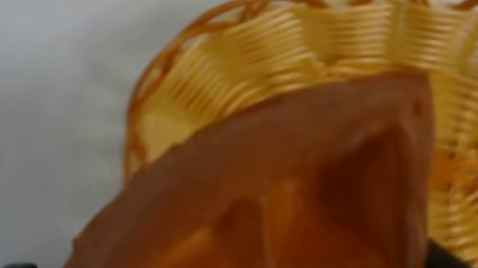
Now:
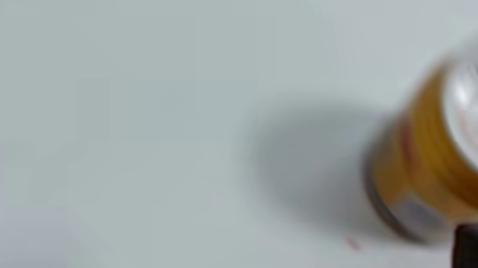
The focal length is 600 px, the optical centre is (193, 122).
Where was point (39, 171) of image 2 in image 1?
out of view
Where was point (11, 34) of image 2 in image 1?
out of view
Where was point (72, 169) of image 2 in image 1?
out of view
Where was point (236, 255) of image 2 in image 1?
out of view
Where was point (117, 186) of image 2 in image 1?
out of view
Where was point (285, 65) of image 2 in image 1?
out of view
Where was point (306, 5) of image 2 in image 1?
out of view
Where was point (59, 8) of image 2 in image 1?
out of view
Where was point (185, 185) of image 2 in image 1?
out of view
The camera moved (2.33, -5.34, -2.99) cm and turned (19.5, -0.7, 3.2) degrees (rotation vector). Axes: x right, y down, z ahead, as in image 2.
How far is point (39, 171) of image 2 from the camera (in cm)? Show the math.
In image 1: out of view, so can't triangulate
Estimated depth: about 26.8 cm
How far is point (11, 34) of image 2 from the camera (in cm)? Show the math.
In image 1: out of view, so can't triangulate
Estimated depth: about 29.3 cm
